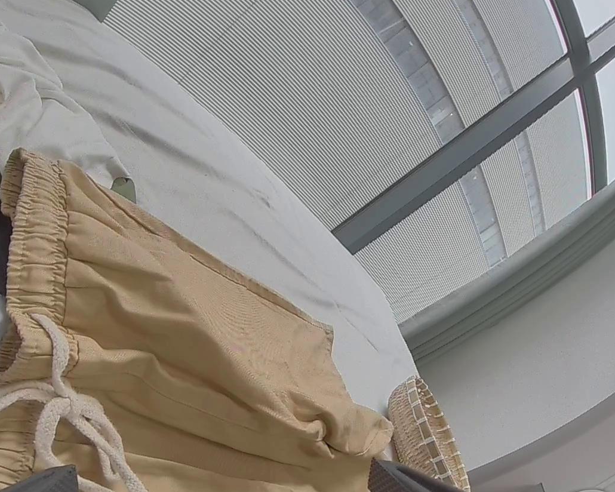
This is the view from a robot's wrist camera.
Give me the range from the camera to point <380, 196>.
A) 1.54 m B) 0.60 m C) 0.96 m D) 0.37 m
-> A
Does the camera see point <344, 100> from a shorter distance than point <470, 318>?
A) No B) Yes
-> B
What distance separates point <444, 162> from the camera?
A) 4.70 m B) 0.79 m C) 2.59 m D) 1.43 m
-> D
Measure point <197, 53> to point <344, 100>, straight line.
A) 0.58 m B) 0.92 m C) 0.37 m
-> A
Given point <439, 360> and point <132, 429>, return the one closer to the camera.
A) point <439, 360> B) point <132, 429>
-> B
